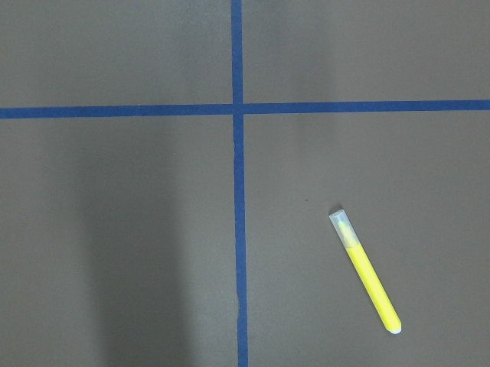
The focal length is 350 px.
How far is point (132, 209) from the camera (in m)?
0.34
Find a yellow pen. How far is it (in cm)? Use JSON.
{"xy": [367, 271], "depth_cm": 34.3}
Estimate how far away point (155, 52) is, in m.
0.33
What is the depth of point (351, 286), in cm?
35.2
